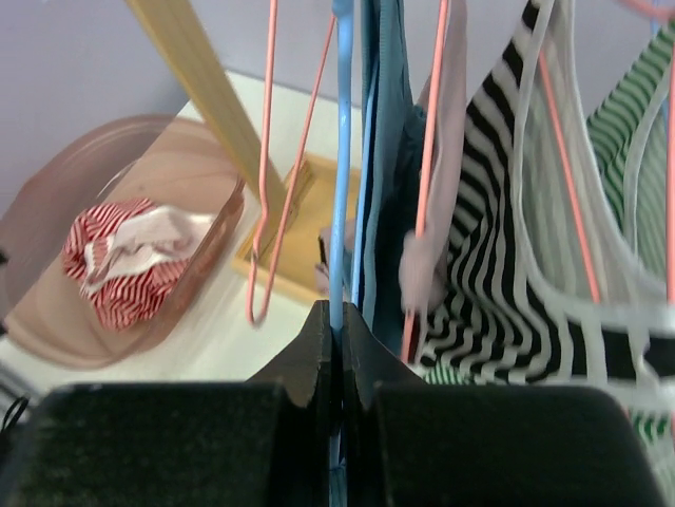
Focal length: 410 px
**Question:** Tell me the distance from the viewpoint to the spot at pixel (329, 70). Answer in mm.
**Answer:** 764 mm.

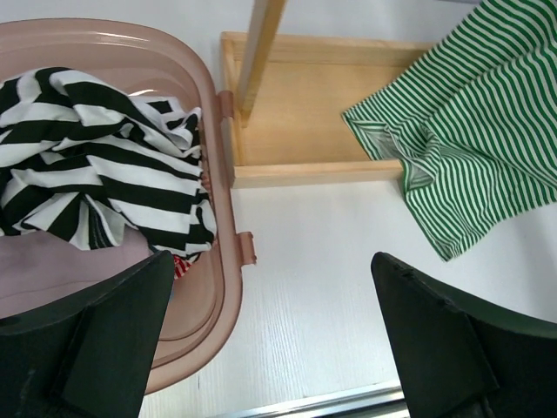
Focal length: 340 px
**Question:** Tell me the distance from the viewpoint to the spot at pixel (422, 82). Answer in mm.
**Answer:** 573 mm.

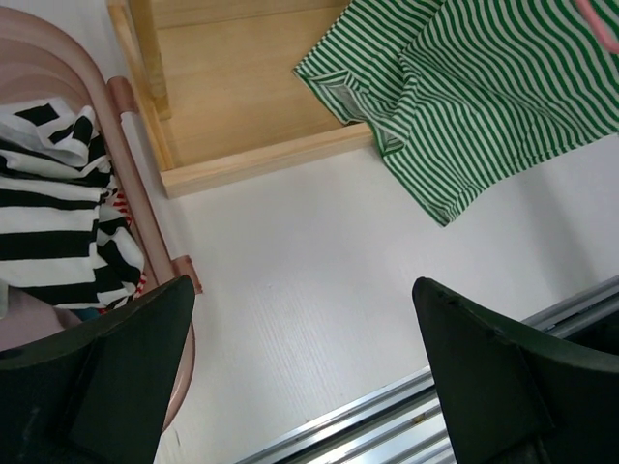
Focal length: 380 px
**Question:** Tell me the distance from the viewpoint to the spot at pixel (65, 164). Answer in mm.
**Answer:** 322 mm.

